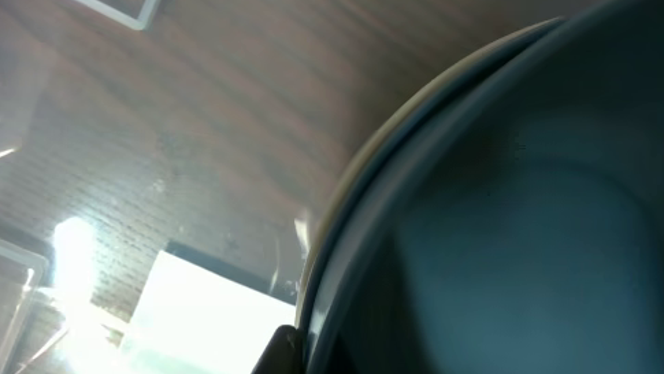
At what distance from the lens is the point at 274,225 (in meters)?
0.186

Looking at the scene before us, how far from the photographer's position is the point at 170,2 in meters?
0.166

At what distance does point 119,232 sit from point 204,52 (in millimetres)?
81

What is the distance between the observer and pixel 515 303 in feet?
0.418

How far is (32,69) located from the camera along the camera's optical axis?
164mm

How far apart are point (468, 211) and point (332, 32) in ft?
0.310

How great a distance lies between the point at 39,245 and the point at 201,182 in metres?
0.073

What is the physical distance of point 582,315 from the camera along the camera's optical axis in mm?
133

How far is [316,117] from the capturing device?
0.592 ft

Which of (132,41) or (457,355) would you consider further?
(132,41)

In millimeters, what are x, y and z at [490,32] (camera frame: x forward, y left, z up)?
(184, -63, 62)

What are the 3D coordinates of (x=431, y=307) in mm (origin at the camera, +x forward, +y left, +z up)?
(123, -27, -33)

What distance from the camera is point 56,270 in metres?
0.178

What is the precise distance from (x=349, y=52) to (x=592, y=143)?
93 mm

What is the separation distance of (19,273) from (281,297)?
0.111m

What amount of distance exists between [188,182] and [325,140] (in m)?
0.059

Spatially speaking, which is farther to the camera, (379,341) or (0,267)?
(0,267)

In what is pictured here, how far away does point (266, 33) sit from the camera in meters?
0.173

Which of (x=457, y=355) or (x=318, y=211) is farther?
(x=318, y=211)

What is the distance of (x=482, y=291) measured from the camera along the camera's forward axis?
0.125 meters

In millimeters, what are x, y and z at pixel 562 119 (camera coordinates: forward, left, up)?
(119, -59, 17)
